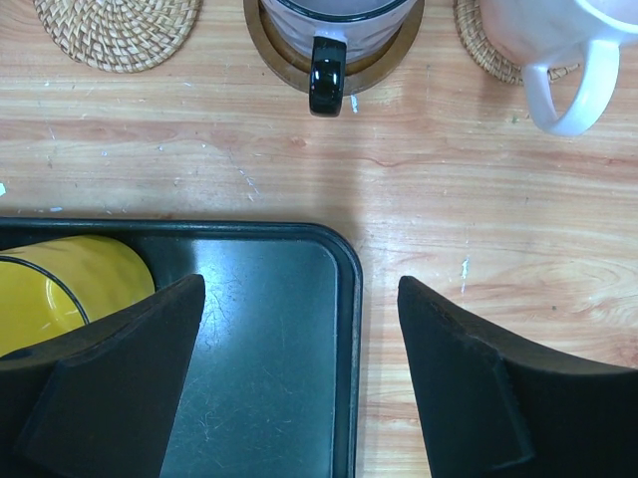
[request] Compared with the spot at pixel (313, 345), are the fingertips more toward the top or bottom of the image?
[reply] top
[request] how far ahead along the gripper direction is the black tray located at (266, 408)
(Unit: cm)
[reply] 0.8 cm
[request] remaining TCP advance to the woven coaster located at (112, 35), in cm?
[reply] 17.3 cm
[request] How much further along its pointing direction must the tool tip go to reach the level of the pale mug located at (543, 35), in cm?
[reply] 11.2 cm
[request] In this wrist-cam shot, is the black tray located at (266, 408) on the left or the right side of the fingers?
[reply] left
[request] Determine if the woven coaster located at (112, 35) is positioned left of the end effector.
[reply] yes
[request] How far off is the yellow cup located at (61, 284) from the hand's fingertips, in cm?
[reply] 12.8 cm
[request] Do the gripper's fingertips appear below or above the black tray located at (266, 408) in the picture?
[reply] above
